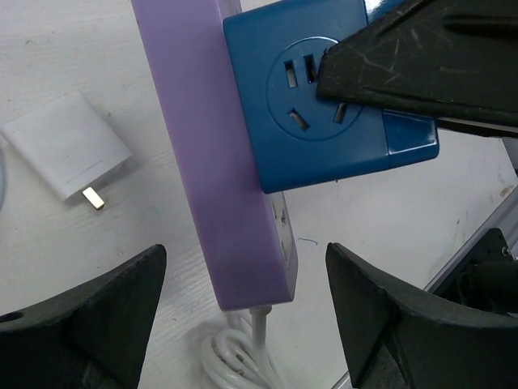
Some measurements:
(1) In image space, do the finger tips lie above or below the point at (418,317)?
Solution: above
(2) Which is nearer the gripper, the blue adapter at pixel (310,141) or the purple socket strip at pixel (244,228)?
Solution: the purple socket strip
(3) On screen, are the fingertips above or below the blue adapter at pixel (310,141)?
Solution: below
